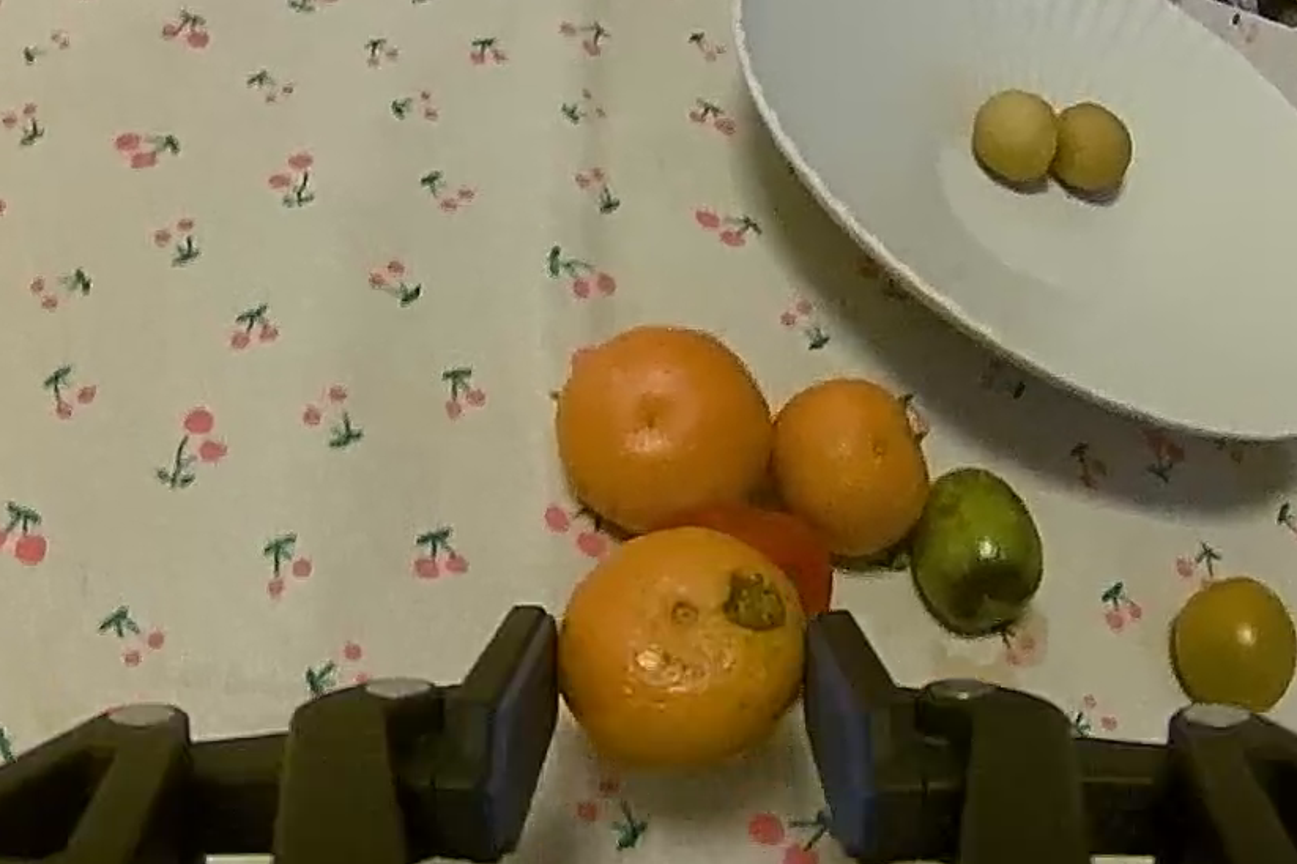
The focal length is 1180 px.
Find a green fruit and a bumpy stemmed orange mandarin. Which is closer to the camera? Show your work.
Green fruit: at (974, 571), depth ≈ 23.4 cm
Bumpy stemmed orange mandarin: at (684, 644), depth ≈ 14.0 cm
Compare the depths: 14.0 < 23.4
Closer: bumpy stemmed orange mandarin
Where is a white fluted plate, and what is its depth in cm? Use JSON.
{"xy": [858, 40], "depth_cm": 33.7}
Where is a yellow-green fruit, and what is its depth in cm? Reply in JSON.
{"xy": [1231, 644], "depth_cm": 23.5}
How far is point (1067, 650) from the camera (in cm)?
24.6
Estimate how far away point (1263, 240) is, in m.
0.34
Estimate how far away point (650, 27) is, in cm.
35.0
